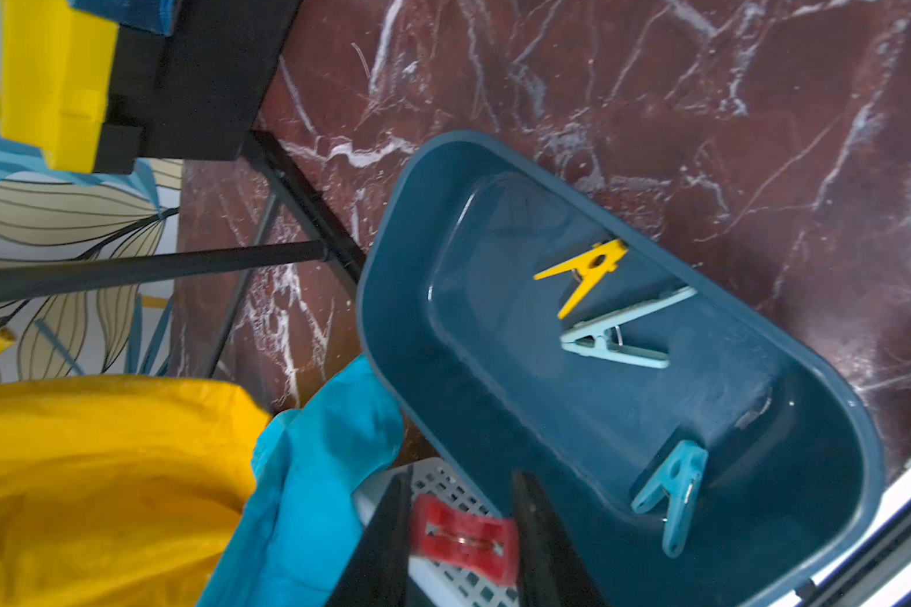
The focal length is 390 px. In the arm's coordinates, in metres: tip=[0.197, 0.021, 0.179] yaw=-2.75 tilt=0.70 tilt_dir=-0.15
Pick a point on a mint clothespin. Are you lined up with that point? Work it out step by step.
Mint clothespin: pixel (599, 331)
Spot straight below the gripper: (629, 333)
Gap right in the picture: about -0.014 m
Gap up in the picture: about 0.001 m
Picture right, in the arm's axes = (cos(yaw), sin(yaw)) = (cos(-2.75), sin(-2.75)) = (-0.924, -0.382)
Picture up, in the arm's axes = (-sin(yaw), cos(yaw)) = (0.382, -0.924)
Move = gap right * picture right + gap up * picture up = -0.014 * (-0.924, -0.382) + 0.001 * (0.382, -0.924) = (0.013, 0.004) m
Target = tip + move = (0.197, 0.021) + (0.013, 0.004) = (0.210, 0.025) m
Distance to move = sqrt(0.013^2 + 0.004^2) = 0.014 m
Lined up (within 0.02 m)? 0.014 < 0.02, so yes
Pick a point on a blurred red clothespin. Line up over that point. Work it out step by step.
Blurred red clothespin: pixel (466, 539)
Spot straight below the gripper: (629, 333)
Gap right in the picture: about -0.004 m
Gap up in the picture: about -0.019 m
Picture right, in the arm's axes = (cos(yaw), sin(yaw)) = (cos(-2.75), sin(-2.75)) = (-0.924, -0.382)
Picture up, in the arm's axes = (-sin(yaw), cos(yaw)) = (0.382, -0.924)
Move = gap right * picture right + gap up * picture up = -0.004 * (-0.924, -0.382) + (-0.019) * (0.382, -0.924) = (-0.004, 0.019) m
Target = tip + move = (0.197, 0.021) + (-0.004, 0.019) = (0.193, 0.040) m
Distance to move = sqrt((-0.004)^2 + 0.019^2) = 0.019 m
Lined up before the move (within 0.02 m)? 0.019 < 0.02, so yes
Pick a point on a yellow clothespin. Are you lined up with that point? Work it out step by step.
Yellow clothespin: pixel (584, 274)
Spot straight below the gripper: (629, 333)
Gap right in the picture: about -0.025 m
Gap up in the picture: about 0.031 m
Picture right, in the arm's axes = (cos(yaw), sin(yaw)) = (cos(-2.75), sin(-2.75)) = (-0.924, -0.382)
Picture up, in the arm's axes = (-sin(yaw), cos(yaw)) = (0.382, -0.924)
Move = gap right * picture right + gap up * picture up = -0.025 * (-0.924, -0.382) + 0.031 * (0.382, -0.924) = (0.035, -0.019) m
Target = tip + move = (0.197, 0.021) + (0.035, -0.019) = (0.232, 0.002) m
Distance to move = sqrt(0.035^2 + (-0.019)^2) = 0.040 m
Lined up (within 0.02 m)? 0.040 >= 0.02, so no
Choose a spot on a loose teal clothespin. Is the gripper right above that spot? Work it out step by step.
Loose teal clothespin: pixel (673, 493)
Spot straight below the gripper: (629, 333)
Gap right in the picture: about 0.030 m
Gap up in the picture: about -0.076 m
Picture right, in the arm's axes = (cos(yaw), sin(yaw)) = (cos(-2.75), sin(-2.75)) = (-0.924, -0.382)
Picture up, in the arm's axes = (-sin(yaw), cos(yaw)) = (0.382, -0.924)
Move = gap right * picture right + gap up * picture up = 0.030 * (-0.924, -0.382) + (-0.076) * (0.382, -0.924) = (-0.057, 0.059) m
Target = tip + move = (0.197, 0.021) + (-0.057, 0.059) = (0.140, 0.080) m
Distance to move = sqrt((-0.057)^2 + 0.059^2) = 0.082 m
Lined up (within 0.02 m)? 0.082 >= 0.02, so no
